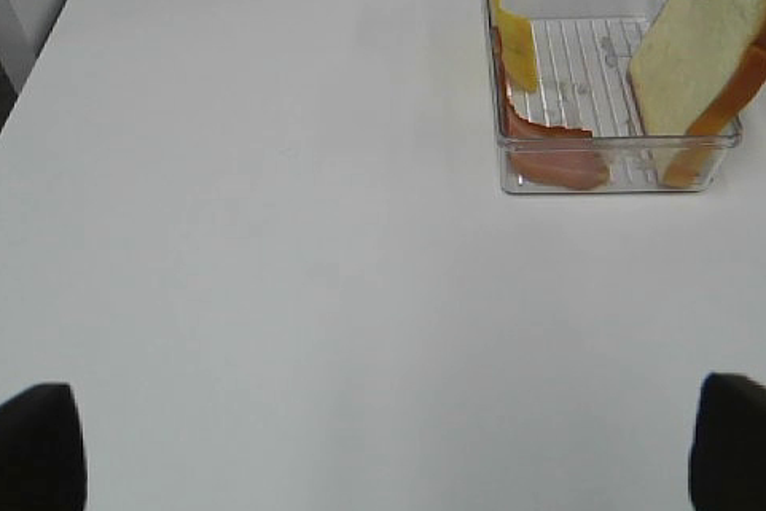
<question>how far ahead along the gripper direction is the bread slice @ (725,23)
Report lengths in inches.</question>
<answer>13.0 inches or so.</answer>
<question>I'm trying to aim at the bread slice @ (725,23) — tell me the sideways and up/down shift. Report lengths in inches.</question>
<answer>Translate 7.3 inches to the right and 1.0 inches up.</answer>
